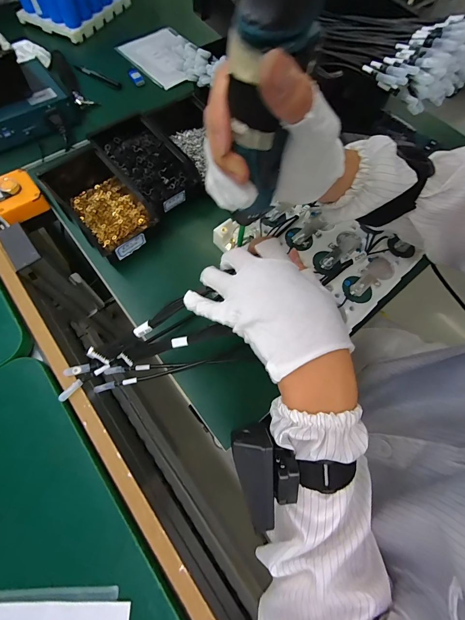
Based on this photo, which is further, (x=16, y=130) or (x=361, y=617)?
(x=16, y=130)

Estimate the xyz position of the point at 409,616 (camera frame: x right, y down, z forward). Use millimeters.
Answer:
(123, 212, 219)

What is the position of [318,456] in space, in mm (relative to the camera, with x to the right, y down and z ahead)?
(61, 105, 217)

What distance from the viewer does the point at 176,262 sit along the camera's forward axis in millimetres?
503

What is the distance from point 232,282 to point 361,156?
0.146m

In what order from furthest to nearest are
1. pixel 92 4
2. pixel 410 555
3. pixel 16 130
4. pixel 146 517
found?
pixel 92 4
pixel 16 130
pixel 146 517
pixel 410 555

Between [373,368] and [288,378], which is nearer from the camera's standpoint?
[288,378]

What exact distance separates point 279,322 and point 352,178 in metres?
0.126

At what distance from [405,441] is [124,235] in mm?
481

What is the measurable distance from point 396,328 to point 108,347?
2.129 feet

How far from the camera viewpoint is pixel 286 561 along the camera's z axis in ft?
0.753

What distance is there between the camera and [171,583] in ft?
1.018

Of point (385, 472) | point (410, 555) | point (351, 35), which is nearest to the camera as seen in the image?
point (410, 555)

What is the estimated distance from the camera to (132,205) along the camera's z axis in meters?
0.480

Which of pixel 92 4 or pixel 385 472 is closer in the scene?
pixel 385 472

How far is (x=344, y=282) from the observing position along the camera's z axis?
32.1 centimetres

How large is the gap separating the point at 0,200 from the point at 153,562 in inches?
21.27

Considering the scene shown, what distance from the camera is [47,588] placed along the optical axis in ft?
0.958

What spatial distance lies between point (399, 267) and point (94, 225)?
45.0cm

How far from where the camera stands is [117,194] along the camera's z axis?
1.598 feet

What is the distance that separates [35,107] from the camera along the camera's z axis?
0.501m

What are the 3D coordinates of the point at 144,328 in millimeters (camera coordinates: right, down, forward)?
(-102, 20, 333)

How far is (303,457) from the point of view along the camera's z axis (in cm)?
22.6
